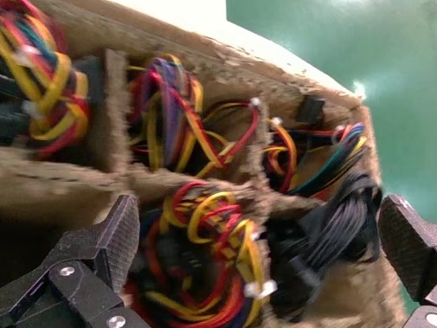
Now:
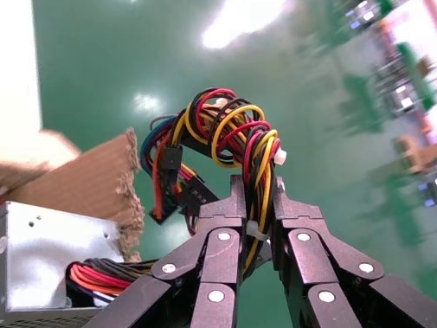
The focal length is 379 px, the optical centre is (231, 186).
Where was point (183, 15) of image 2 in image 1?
out of view
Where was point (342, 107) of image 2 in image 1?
out of view
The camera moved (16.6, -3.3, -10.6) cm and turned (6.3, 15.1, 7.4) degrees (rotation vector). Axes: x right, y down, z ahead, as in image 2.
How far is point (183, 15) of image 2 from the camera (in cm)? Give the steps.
In image 1: out of view, so can't triangulate
Estimated depth ≈ 268.6 cm
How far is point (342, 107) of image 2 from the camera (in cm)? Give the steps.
In image 1: out of view, so can't triangulate
Estimated depth ≈ 466.6 cm
